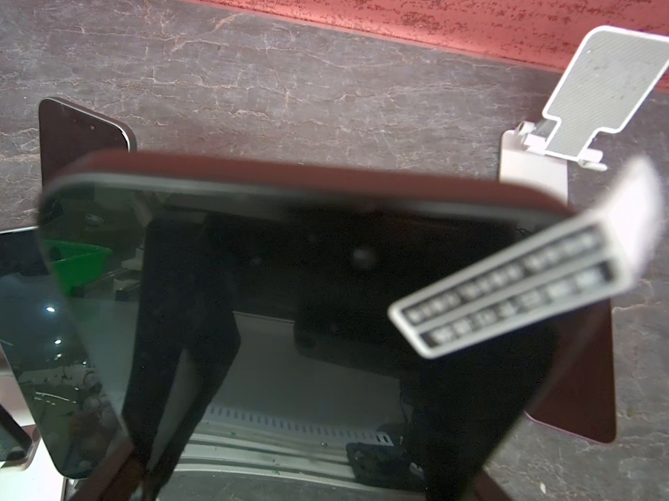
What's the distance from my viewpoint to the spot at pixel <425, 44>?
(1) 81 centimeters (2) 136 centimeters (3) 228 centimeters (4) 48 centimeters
4
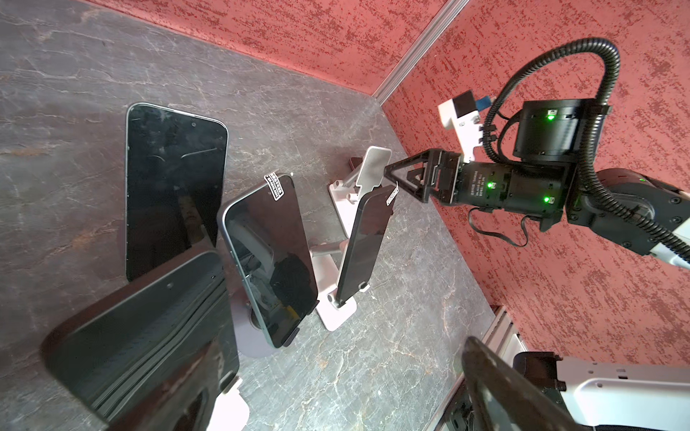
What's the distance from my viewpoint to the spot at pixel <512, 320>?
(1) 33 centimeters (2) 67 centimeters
2
